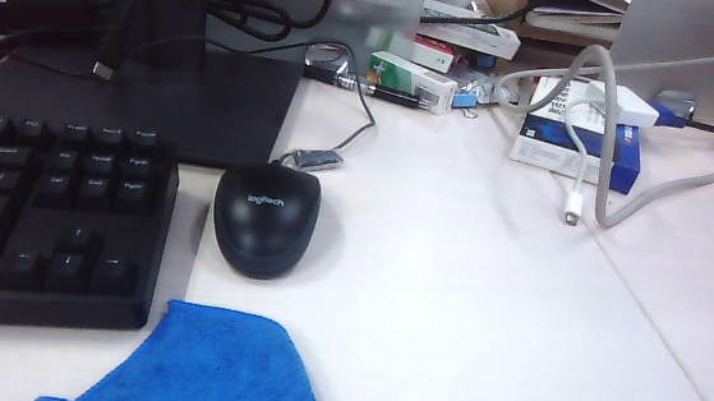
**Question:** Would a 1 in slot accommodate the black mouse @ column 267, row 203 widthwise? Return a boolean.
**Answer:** false

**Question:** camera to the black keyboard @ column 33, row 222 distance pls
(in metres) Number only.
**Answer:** 0.29

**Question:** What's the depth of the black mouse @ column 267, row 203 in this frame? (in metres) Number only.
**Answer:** 0.32

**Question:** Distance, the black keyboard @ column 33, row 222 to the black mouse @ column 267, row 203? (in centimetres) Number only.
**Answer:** 12

